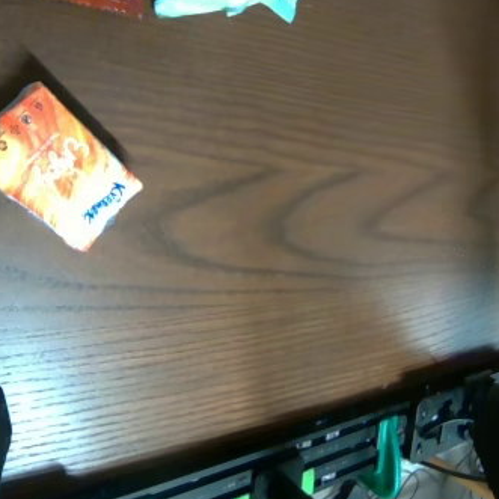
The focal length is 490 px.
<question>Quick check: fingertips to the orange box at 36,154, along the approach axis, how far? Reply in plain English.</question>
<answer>Moving straight along its axis, the tool tip reaches the level of the orange box at 36,154 after 6.1 in.</answer>
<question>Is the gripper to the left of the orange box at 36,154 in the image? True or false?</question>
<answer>false</answer>
